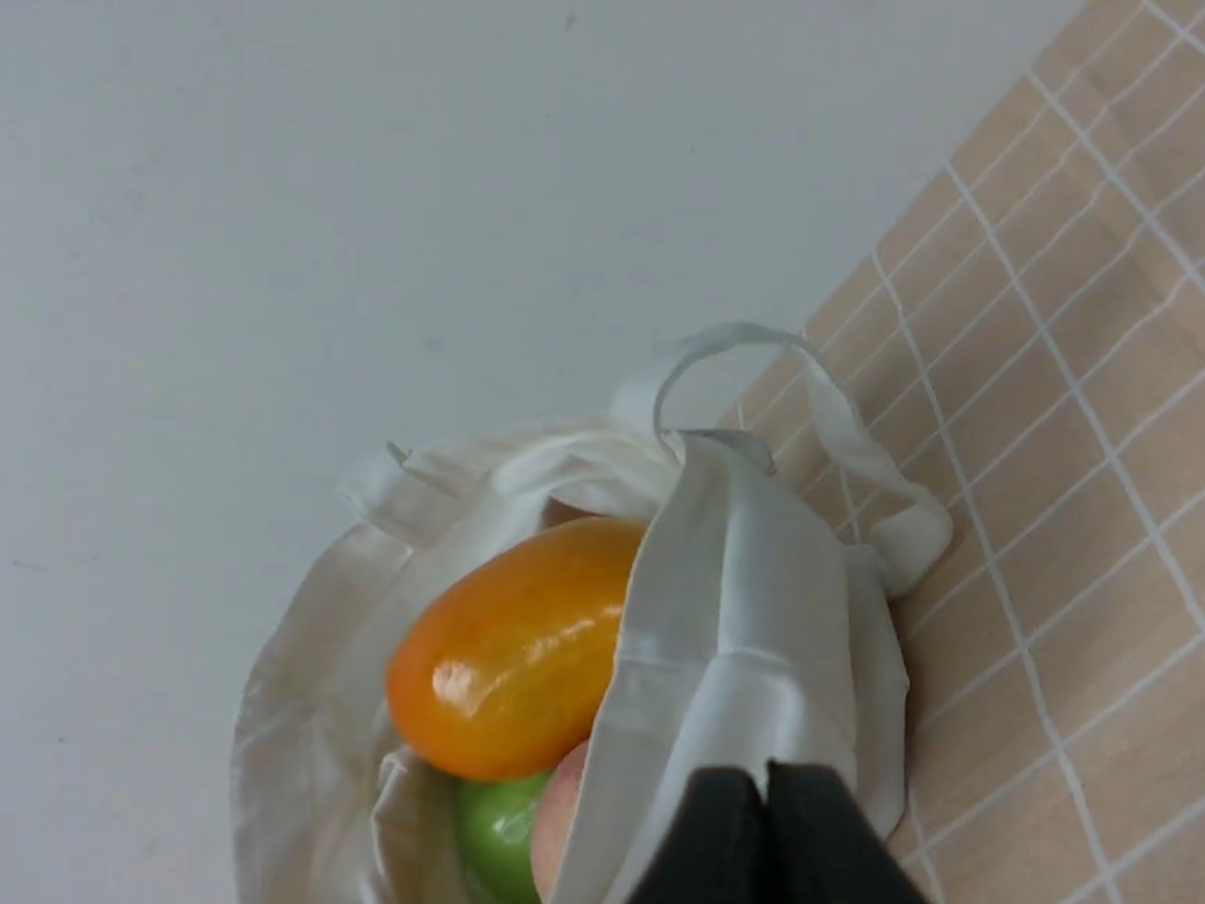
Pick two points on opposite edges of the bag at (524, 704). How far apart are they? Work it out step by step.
Actual size ≈ 24.1 cm
Edges: (232, 810), (938, 555)
Apparent size = √((938 - 232)² + (810 - 555)²) = 751 px
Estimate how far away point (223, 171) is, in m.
0.53
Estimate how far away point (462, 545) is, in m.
0.47
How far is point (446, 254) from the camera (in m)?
0.57
